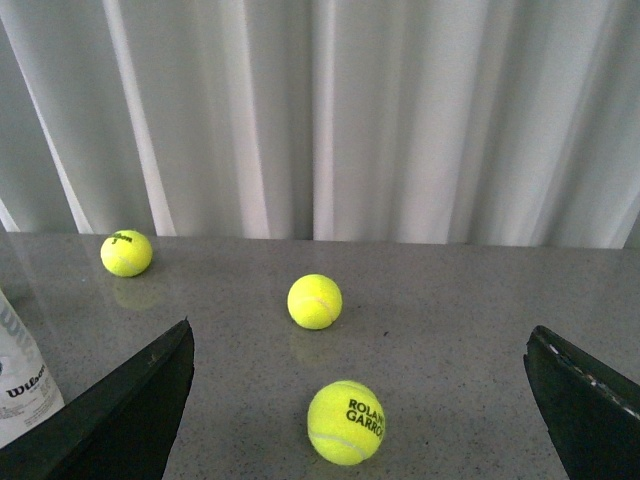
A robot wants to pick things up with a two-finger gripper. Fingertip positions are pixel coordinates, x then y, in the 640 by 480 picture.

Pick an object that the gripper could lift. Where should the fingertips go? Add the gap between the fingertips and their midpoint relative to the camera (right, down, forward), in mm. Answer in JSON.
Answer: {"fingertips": [[97, 259], [155, 249]], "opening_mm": 81, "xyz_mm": [-289, 14, 593]}

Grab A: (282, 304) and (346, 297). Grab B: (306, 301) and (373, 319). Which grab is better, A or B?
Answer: A

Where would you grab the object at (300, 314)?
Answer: [[282, 309], [347, 299]]

